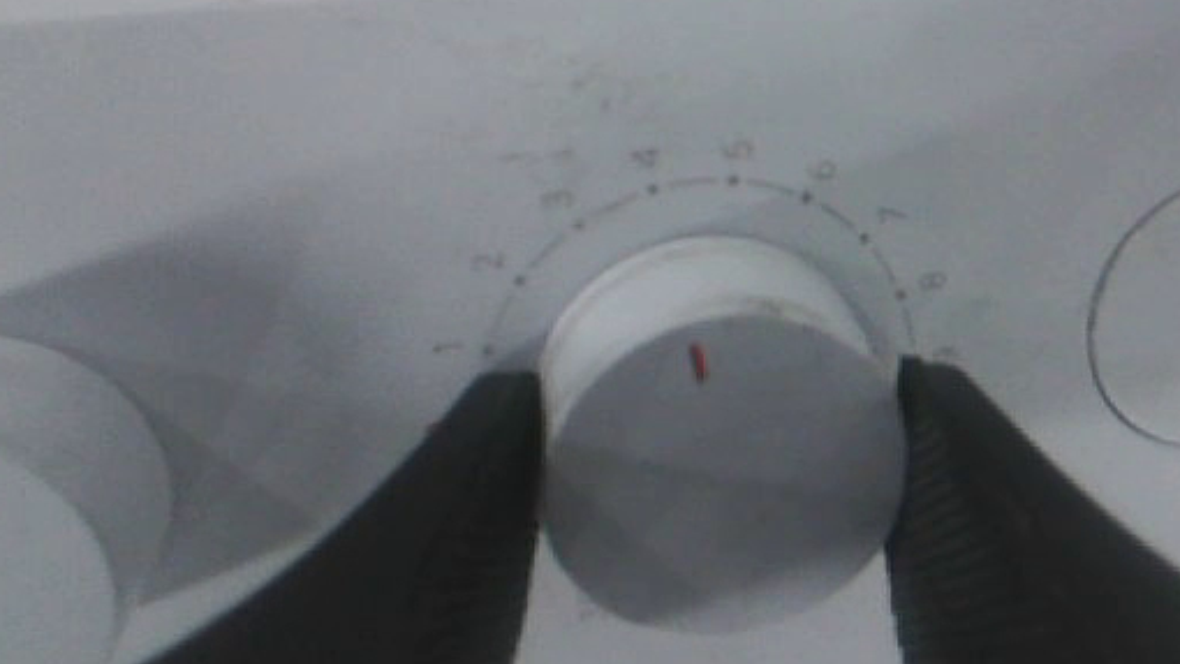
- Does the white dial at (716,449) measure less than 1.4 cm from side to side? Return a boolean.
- False
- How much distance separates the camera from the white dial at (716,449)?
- That's 11.0 cm.
